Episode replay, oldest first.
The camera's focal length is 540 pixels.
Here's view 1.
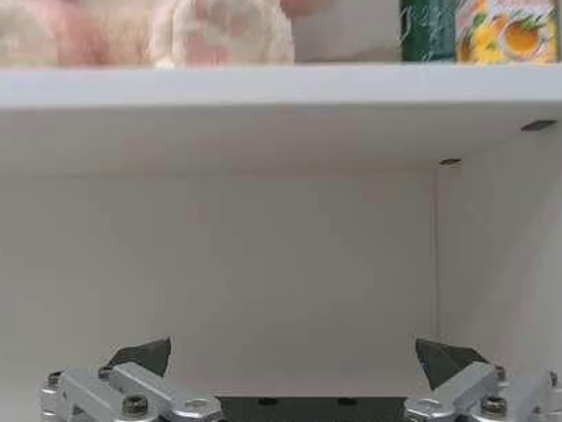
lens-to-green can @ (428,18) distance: 0.341m
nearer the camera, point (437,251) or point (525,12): point (525,12)
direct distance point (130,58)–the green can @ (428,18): 0.187m
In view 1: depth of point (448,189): 0.454m
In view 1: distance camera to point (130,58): 0.331m
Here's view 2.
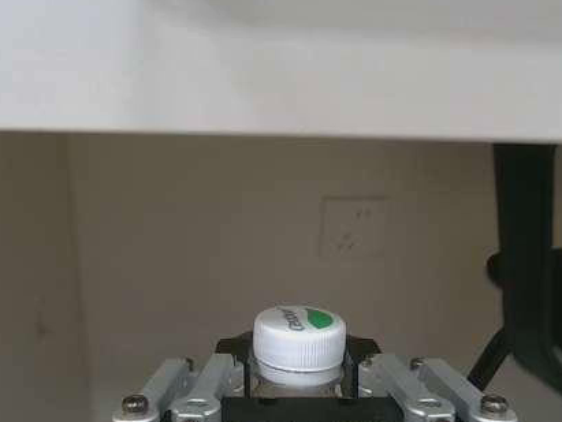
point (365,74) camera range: 0.143m
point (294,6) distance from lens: 0.134m
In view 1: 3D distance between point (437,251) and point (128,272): 0.273m
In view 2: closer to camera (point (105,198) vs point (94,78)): point (94,78)
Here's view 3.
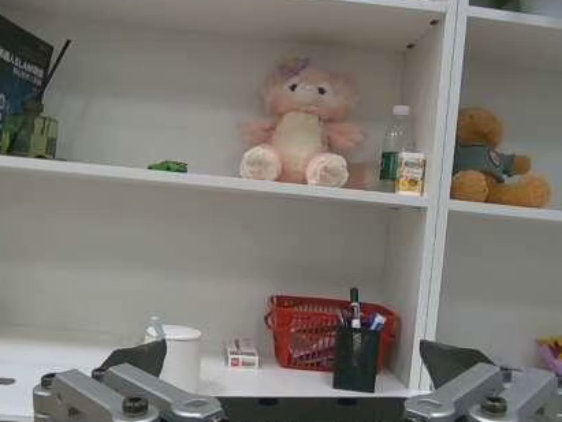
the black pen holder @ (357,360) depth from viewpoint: 0.907m
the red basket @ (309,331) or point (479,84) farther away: point (479,84)
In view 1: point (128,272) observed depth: 0.467m
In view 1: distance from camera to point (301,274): 0.474m
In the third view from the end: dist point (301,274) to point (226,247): 0.070m
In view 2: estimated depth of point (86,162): 0.628m
